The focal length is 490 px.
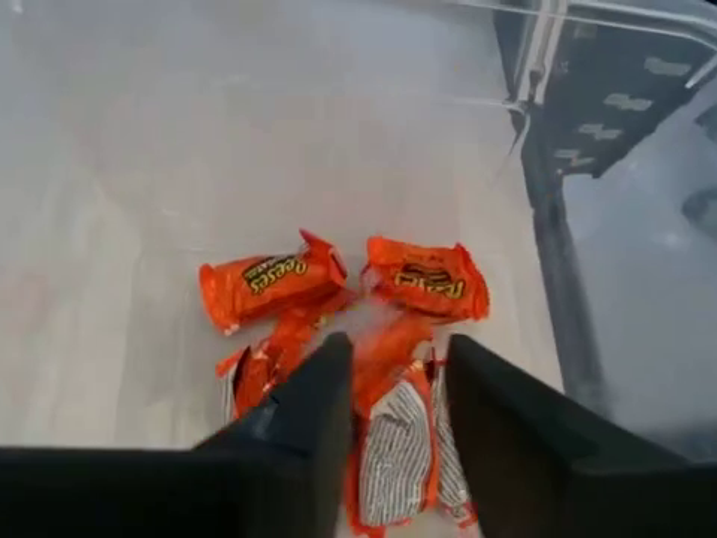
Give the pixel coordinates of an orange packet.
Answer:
(383, 347)

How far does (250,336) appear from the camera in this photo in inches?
9.28

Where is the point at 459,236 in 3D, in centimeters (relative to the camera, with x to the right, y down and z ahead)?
(5.9, -1.9, 28.9)

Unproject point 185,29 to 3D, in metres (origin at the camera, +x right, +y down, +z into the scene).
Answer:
(-0.112, -0.155, 0.307)

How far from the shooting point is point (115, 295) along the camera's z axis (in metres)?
0.229

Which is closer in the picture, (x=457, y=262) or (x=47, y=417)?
(x=47, y=417)

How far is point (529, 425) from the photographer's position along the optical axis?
65mm

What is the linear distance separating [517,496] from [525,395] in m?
0.015

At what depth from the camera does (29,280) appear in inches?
8.76

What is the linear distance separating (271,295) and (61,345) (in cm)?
9.8

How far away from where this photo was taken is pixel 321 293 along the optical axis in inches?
9.47

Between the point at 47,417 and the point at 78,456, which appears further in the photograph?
the point at 47,417

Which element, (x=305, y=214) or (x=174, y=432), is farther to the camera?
(x=305, y=214)

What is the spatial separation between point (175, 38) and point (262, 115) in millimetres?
79

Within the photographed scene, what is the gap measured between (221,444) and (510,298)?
0.243 meters

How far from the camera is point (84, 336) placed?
0.218m

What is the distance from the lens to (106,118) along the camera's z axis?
0.878ft

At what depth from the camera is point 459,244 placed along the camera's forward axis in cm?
27.1
